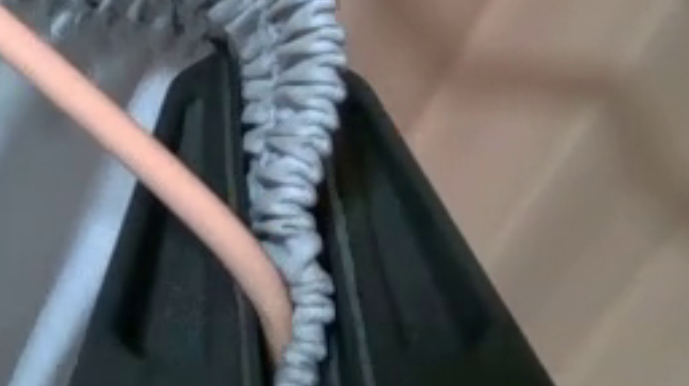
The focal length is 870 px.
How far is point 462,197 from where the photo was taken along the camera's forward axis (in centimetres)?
67.3

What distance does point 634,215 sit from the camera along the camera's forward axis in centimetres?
62.7

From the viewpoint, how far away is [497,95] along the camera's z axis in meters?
0.62

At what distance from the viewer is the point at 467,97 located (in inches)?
24.85

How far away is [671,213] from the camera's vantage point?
61.7 centimetres

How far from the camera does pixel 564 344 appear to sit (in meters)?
0.70

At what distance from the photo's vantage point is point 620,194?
0.62 meters

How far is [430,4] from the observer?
60.6 centimetres
